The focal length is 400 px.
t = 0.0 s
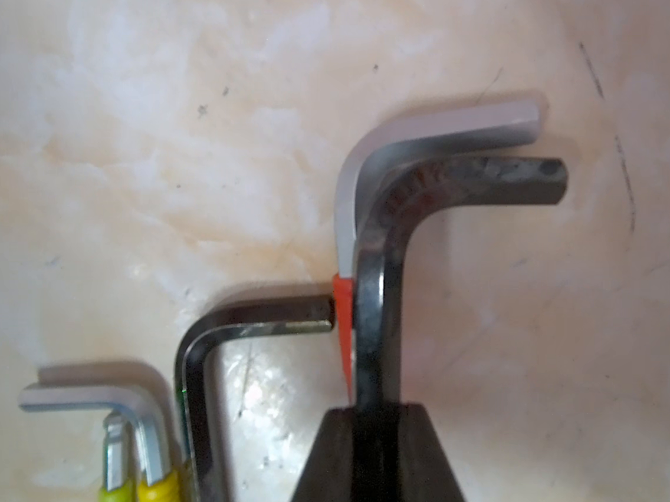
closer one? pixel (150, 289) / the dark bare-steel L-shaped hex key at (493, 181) dark bare-steel L-shaped hex key at (493, 181)
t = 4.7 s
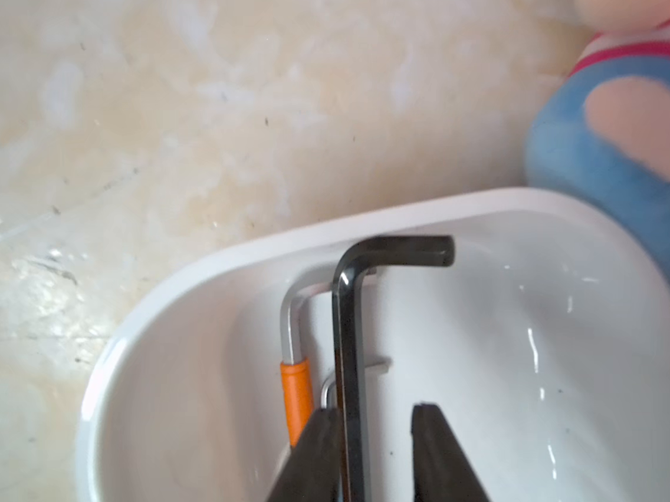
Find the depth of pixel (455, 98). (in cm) 16.2
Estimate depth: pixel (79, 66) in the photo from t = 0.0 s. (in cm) 10.5
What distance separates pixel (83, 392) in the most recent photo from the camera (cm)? 16.9
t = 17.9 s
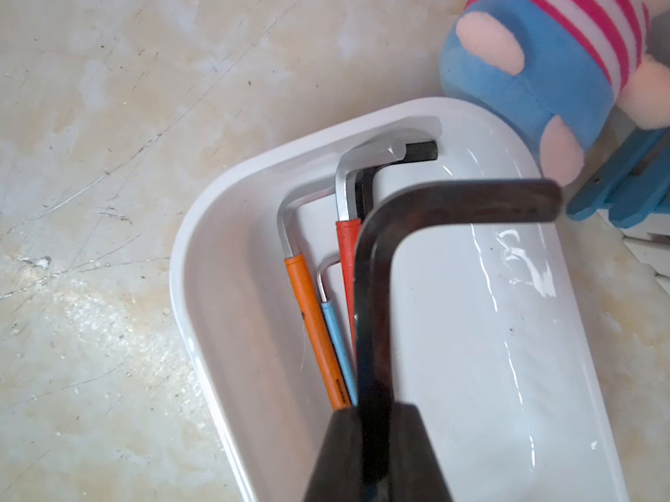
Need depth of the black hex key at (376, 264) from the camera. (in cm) 8.4
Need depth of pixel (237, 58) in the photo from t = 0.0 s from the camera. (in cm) 10.1
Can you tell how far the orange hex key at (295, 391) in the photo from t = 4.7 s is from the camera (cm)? 15.6
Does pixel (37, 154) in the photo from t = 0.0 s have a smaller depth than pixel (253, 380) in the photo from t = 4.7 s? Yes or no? Yes.
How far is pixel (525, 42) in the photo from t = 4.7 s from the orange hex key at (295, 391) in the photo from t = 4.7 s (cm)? 16.6
